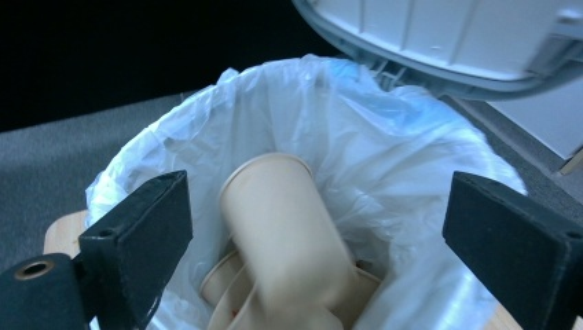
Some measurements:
Operator: What's the length of the vector from the spot at (582,183) to the spot at (212,41), in feet?
Robot: 5.0 feet
Operator: Checking: how far is the spot at (36,151) from my camera right now, in feet?
Robot: 4.5 feet
Operator: Estimate how far from the lens the spot at (99,135) is. Give it in feet.
Robot: 4.7 feet
Operator: Can you tell me which is farther away, the spot at (70,167) or the spot at (212,41)?
Robot: the spot at (70,167)
Operator: quick q: the spot at (547,175) under 3 feet from the cam?
Robot: no
Operator: What's the depth of the spot at (33,157) in this frame, in feet?
Robot: 4.4 feet
